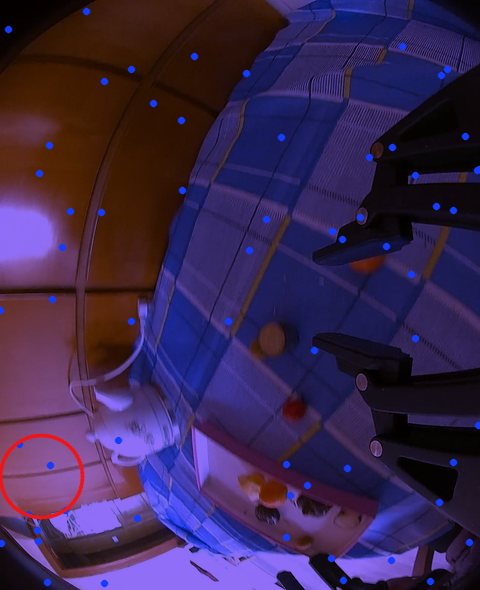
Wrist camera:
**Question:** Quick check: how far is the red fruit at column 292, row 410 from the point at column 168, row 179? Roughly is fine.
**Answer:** 403 millimetres

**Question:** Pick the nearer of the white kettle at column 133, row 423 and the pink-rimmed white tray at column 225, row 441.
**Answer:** the pink-rimmed white tray

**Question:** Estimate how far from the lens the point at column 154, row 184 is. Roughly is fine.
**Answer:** 327 millimetres

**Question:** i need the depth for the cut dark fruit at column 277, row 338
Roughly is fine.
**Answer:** 220 millimetres

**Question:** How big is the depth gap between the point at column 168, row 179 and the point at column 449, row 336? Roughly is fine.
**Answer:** 201 millimetres

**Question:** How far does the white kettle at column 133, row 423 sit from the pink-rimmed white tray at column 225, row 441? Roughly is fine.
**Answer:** 195 millimetres

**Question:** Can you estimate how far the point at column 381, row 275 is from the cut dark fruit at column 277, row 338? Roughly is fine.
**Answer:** 116 millimetres

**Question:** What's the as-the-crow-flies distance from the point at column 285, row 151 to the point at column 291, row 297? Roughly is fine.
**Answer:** 180 millimetres

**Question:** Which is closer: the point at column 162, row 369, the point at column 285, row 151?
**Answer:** the point at column 285, row 151

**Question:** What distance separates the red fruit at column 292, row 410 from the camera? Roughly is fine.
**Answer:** 214 millimetres

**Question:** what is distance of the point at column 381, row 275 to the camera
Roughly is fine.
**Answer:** 179 millimetres

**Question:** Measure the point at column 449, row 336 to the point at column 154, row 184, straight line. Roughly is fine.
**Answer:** 451 millimetres

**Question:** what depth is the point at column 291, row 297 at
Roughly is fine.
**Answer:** 238 millimetres

